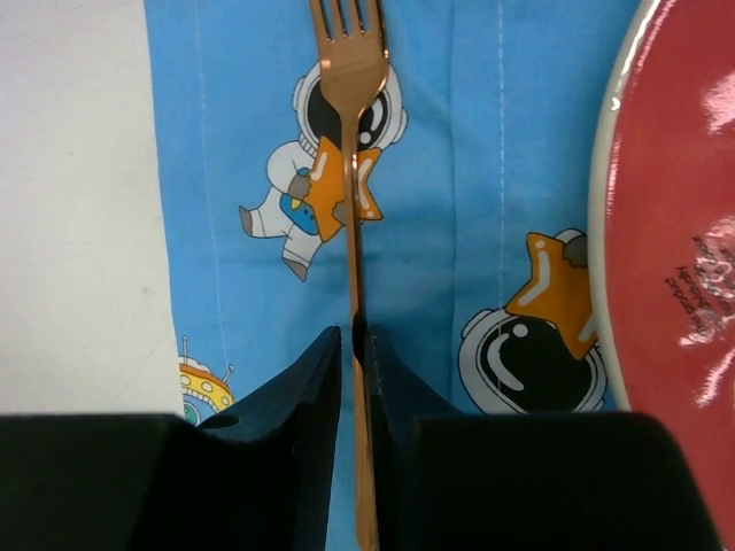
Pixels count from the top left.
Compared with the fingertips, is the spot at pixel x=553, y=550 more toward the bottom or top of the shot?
bottom

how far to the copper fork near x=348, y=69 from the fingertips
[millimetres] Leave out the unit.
84

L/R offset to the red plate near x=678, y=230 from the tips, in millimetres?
69 right

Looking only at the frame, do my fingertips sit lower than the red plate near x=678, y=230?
yes

